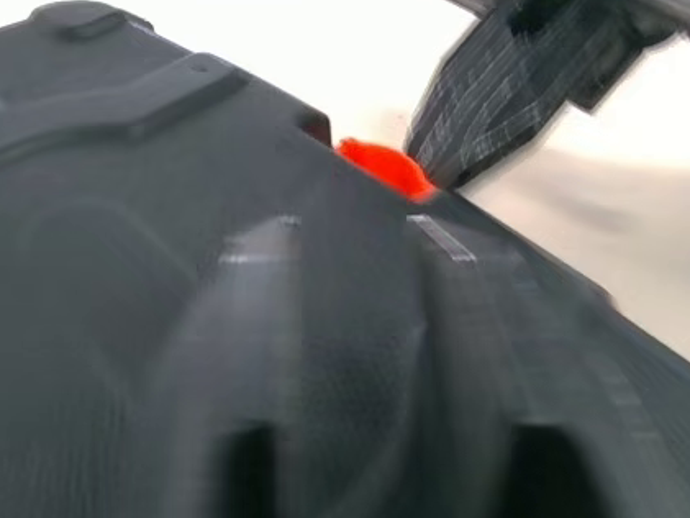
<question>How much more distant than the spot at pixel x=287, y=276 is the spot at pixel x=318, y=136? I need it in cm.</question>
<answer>4.7</answer>
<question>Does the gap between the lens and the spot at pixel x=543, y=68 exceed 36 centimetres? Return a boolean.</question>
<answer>false</answer>
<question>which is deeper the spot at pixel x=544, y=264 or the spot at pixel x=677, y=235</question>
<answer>spot at pixel x=677, y=235</answer>
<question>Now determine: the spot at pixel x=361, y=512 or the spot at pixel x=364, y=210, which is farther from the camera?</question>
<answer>spot at pixel x=364, y=210</answer>
